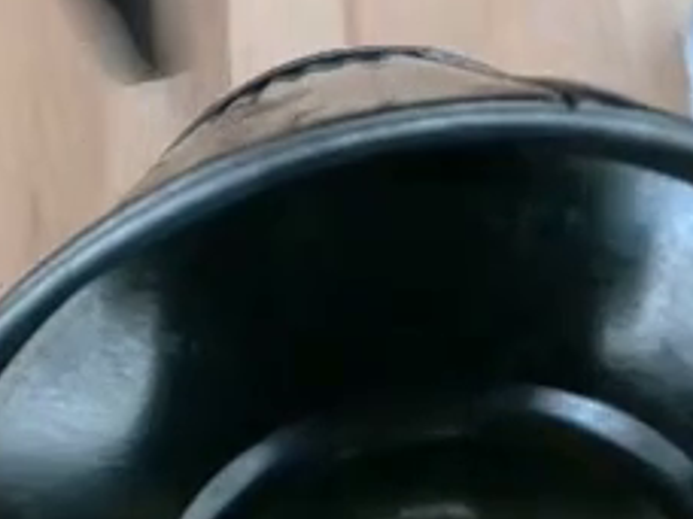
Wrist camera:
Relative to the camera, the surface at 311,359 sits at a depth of 6.9 cm.
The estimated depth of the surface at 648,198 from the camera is 6.5 cm.
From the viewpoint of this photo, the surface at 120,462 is 7.0 cm away.
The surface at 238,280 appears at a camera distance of 6.6 cm.
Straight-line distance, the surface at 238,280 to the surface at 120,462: 1.6 cm.
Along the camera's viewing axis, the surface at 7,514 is 6.9 cm out.
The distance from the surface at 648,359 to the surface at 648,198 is 1.2 cm.
